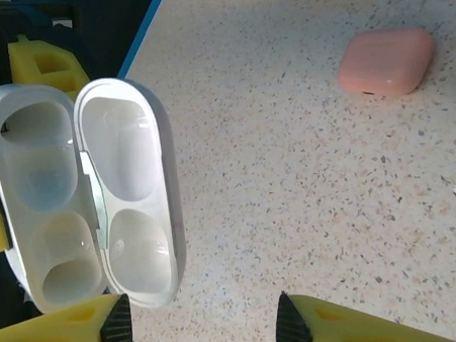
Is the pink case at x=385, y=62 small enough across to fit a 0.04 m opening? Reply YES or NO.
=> NO
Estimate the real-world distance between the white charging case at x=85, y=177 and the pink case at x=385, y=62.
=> My estimate is 0.219 m.
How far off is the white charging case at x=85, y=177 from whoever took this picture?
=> Estimated at 0.100 m.
